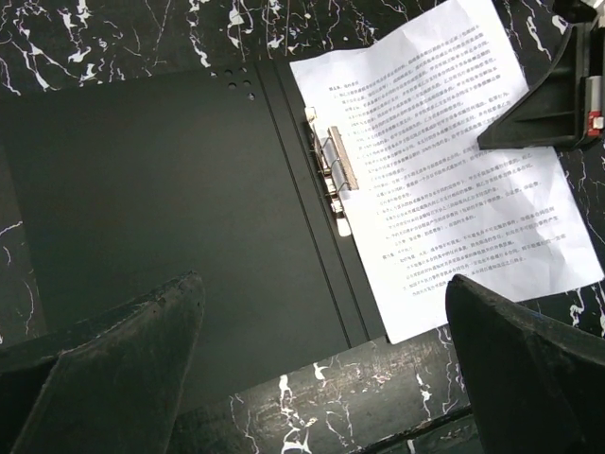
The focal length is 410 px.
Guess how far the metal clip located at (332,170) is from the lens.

Around 0.407 m.

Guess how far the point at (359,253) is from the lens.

Around 0.399 m.

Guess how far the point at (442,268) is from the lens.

Around 0.403 m.

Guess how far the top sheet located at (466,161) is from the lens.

Around 0.384 m.

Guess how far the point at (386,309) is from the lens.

Around 0.393 m.

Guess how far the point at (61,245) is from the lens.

Around 0.355 m.

